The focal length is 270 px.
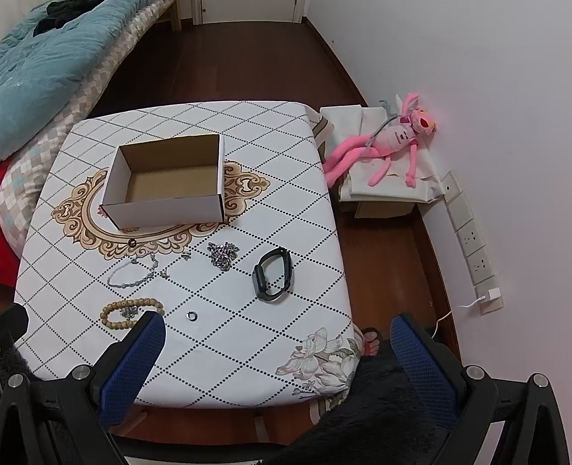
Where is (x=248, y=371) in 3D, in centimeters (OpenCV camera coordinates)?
(-4.7, 17.6, 31.2)

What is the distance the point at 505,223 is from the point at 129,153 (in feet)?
2.789

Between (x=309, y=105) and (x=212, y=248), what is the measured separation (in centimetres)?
114.8

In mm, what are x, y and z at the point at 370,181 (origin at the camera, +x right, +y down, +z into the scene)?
(260, -158, 803)

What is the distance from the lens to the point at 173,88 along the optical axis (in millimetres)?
1243

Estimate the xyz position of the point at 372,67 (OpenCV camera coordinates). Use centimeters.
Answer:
(41.4, -77.7, 106.5)

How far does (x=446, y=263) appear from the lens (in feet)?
2.578

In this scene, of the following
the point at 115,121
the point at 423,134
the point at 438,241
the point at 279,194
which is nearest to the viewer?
the point at 279,194

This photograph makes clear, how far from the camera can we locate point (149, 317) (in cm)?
9.4

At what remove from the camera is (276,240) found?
403 millimetres

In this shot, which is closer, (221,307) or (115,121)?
(221,307)

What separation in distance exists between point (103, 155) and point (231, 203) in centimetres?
30.0

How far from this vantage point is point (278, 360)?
12.75 inches

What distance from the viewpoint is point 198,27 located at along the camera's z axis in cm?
171.1

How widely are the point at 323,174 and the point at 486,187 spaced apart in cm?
49.7

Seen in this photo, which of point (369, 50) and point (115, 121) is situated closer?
point (115, 121)

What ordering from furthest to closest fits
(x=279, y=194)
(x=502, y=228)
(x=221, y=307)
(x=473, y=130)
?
(x=473, y=130), (x=502, y=228), (x=279, y=194), (x=221, y=307)

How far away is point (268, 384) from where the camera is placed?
1.007ft

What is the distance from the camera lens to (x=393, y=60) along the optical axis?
890mm

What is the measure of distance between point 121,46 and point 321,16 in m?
1.471

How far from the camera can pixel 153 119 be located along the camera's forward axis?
1.639ft

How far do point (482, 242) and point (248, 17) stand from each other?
2350 mm

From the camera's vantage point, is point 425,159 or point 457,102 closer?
point 457,102
